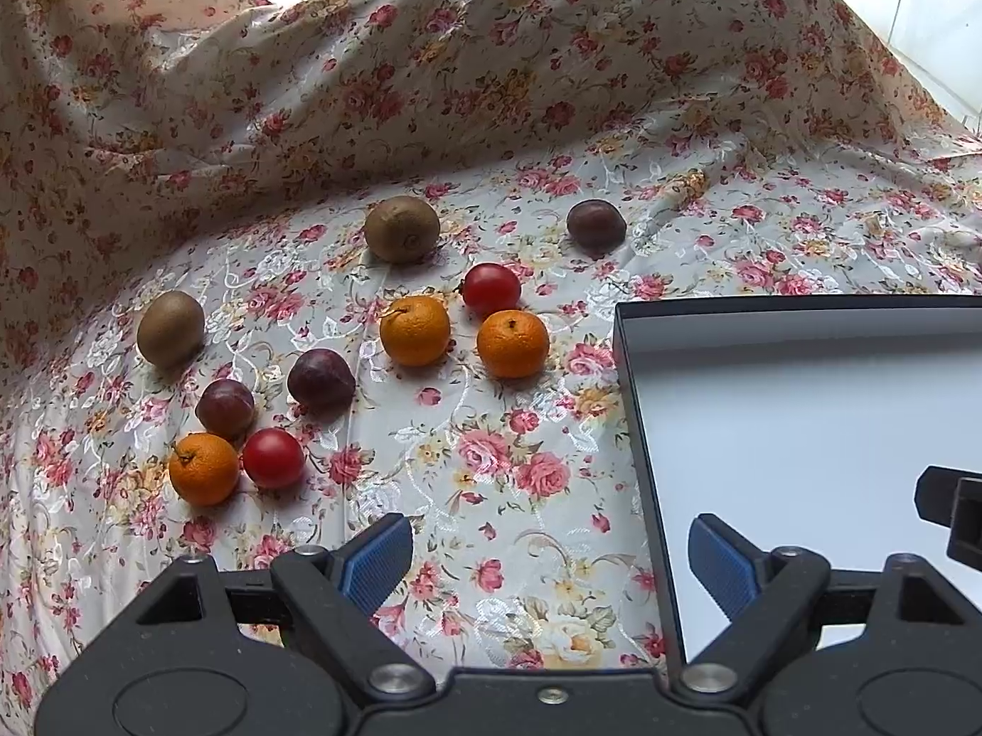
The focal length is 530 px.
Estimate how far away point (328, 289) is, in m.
0.357
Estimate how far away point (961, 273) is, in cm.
36.1
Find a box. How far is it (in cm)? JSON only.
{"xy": [797, 420], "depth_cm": 28.5}
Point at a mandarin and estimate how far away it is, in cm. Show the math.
Location: (513, 340)
Opposite edges: (477, 344), (549, 344)
Apparent size = 549 − 477 = 72 px
True size ≈ 4.0 cm
Distance = focal length × true size / apparent size = 530 × 4.0 / 72 = 29.4 cm
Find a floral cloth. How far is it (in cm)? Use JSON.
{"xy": [180, 131], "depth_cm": 35.3}
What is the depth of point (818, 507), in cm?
25.6
